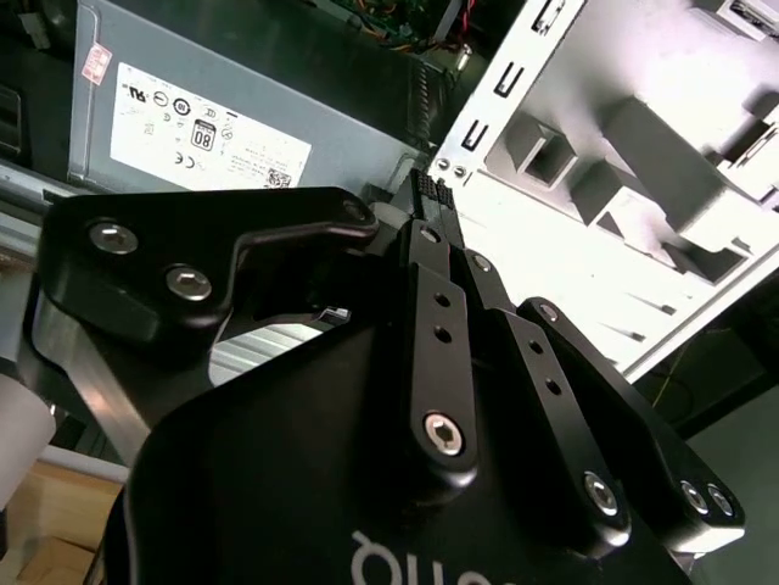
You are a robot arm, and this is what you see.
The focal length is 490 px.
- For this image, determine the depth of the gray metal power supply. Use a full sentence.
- In this image, the depth of the gray metal power supply is roughly 18.8cm.
